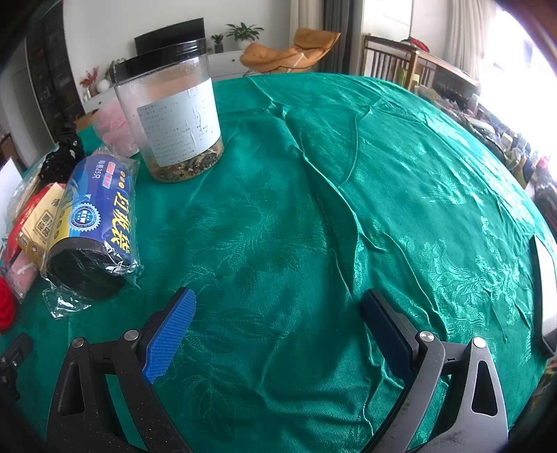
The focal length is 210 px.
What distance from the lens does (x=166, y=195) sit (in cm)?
16.9

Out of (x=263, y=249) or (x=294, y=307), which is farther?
(x=263, y=249)

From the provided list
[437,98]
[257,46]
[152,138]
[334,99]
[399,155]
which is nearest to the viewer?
[152,138]

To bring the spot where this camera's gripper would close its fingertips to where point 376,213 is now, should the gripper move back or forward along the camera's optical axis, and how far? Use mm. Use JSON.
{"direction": "forward", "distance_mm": 22}

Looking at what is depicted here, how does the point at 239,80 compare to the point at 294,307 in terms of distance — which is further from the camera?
the point at 239,80

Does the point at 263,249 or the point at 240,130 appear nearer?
the point at 263,249

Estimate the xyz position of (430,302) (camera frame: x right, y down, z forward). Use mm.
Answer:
(98, 46, 105)

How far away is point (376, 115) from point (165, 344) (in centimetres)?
35.8

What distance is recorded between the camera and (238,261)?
0.130m

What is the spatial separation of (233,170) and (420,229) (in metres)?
0.165

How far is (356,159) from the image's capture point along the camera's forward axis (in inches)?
7.62

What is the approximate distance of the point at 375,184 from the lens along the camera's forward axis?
0.566 feet

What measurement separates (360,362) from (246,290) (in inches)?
2.94

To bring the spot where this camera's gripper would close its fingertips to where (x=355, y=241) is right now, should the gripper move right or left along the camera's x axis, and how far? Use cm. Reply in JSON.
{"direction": "right", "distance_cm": 4.9}

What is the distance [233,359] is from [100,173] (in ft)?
0.502

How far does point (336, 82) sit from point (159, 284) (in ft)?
1.659

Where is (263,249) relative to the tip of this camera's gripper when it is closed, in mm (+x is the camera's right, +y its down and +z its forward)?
(-9, -25, 5)

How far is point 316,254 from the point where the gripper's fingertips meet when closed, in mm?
32

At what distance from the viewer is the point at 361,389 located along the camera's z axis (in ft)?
0.264

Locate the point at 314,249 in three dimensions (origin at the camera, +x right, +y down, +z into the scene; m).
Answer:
(0.024, 0.012, 0.133)

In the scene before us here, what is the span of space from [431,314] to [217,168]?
8.04 inches

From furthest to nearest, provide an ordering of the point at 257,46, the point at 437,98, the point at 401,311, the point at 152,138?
the point at 257,46, the point at 437,98, the point at 152,138, the point at 401,311

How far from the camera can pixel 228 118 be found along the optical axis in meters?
0.252

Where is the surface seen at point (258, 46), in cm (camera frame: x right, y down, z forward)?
(-16.5, -175.4, 149.0)

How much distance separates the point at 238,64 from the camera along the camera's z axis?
1976mm

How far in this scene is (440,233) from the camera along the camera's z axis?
0.459 feet

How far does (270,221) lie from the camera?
148mm
